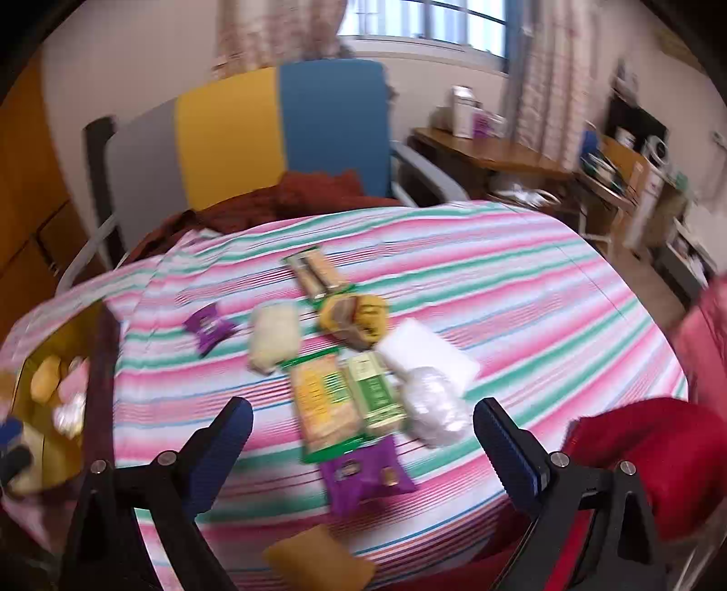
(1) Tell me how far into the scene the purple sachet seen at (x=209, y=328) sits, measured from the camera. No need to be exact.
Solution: The purple sachet seen at (x=209, y=328) sits about 0.30 m away.
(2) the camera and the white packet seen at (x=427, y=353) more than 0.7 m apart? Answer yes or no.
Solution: no
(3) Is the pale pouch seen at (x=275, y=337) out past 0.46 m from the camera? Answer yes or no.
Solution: no
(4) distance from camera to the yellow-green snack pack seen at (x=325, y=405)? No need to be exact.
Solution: 0.24 m from the camera.
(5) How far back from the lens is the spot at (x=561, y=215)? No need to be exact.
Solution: It's roughly 1.27 m from the lens.
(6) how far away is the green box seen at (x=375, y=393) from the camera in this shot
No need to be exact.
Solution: It's roughly 0.24 m from the lens.
